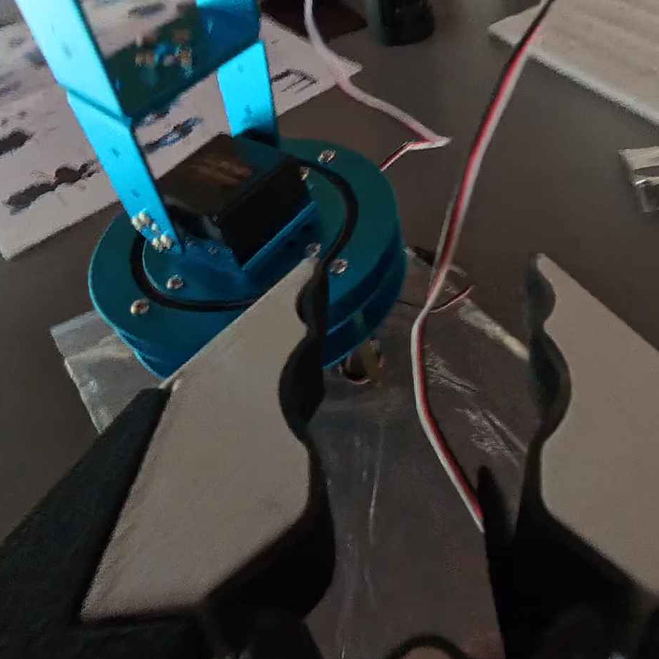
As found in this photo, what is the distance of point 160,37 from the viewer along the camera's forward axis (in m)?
0.181

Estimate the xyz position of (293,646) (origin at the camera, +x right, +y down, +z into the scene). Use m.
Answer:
(-0.003, 0.032, 0.059)

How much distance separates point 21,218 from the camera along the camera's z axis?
1.383 ft

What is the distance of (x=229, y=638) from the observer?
69mm

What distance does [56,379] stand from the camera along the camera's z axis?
0.316 m

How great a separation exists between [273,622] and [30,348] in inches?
12.24

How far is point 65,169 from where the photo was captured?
1.489 feet

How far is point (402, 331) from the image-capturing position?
0.274m

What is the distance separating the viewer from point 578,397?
3.28 inches

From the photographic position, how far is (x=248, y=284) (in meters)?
0.213

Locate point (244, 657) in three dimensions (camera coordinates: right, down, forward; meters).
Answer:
(-0.008, 0.036, 0.066)

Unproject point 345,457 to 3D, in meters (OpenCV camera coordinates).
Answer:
(0.010, 0.053, 0.241)

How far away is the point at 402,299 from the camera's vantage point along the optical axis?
28.7 cm
